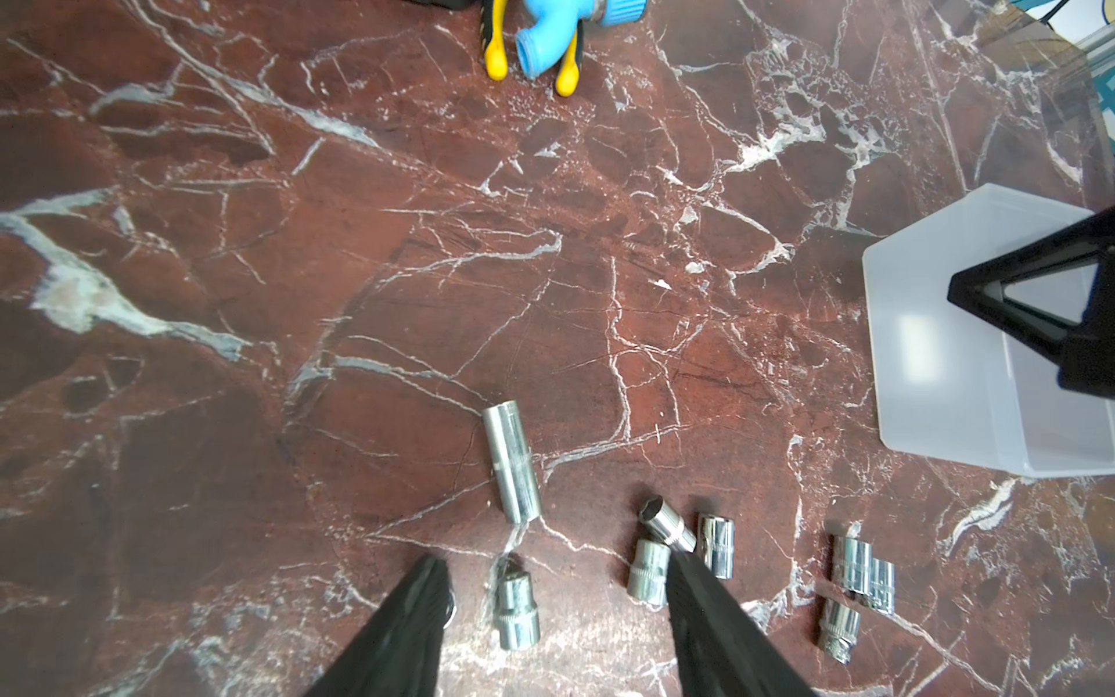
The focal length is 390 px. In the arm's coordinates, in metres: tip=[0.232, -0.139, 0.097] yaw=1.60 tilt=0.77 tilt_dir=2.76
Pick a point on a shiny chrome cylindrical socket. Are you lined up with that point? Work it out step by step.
Shiny chrome cylindrical socket: at (509, 446)
Going straight down, the gripper lands at: (487, 510)
Offset right in the picture ≈ 0.005 m
Offset up in the picture ≈ 0.026 m
Picture right, in the arm's axes = (cos(yaw), sin(yaw)) = (cos(1.60), sin(1.60)) = (-0.029, 1.000)
Picture up, in the arm's axes = (-sin(yaw), cos(yaw)) = (-1.000, -0.029)
Move = offset right × picture right + offset up × picture up = 0.005 × (-0.029, 1.000) + 0.026 × (-1.000, -0.029) = (-0.026, 0.004) m
New position = tip + move = (0.232, -0.139) + (-0.026, 0.004) = (0.206, -0.135) m
Distance to move = √((-0.026)² + 0.004²) = 0.026 m
Lined up (within 0.02 m)? 0.026 ≥ 0.02, so no
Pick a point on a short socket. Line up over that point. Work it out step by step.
Short socket: at (659, 516)
Going straight down, the gripper lands at: (487, 510)
Offset right in the picture ≈ 0.078 m
Offset up in the picture ≈ -0.005 m
Picture right, in the arm's axes = (cos(yaw), sin(yaw)) = (cos(1.60), sin(1.60)) = (-0.029, 1.000)
Picture up, in the arm's axes = (-sin(yaw), cos(yaw)) = (-1.000, -0.029)
Move = offset right × picture right + offset up × picture up = 0.078 × (-0.029, 1.000) + (-0.005) × (-1.000, -0.029) = (0.003, 0.078) m
New position = tip + move = (0.232, -0.139) + (0.003, 0.078) = (0.235, -0.061) m
Distance to move = √(0.003² + 0.078²) = 0.078 m
Lined up already (within 0.02 m)? 0.078 ≥ 0.02, so no
